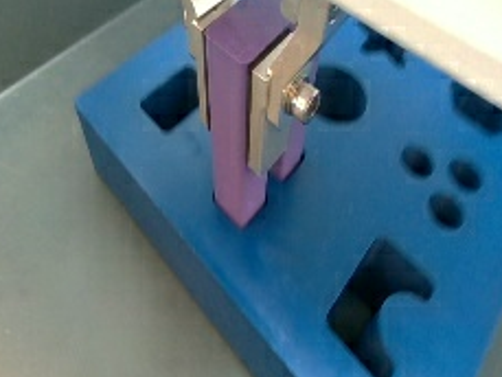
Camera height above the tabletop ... 196 mm
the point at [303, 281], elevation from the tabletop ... 49 mm
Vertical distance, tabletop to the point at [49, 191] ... 0 mm
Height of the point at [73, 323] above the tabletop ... 0 mm
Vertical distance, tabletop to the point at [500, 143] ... 48 mm
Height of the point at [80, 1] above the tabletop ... 23 mm
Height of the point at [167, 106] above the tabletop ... 34 mm
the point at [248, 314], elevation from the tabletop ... 49 mm
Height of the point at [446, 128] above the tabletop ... 48 mm
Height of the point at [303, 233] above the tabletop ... 49 mm
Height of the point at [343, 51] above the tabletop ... 49 mm
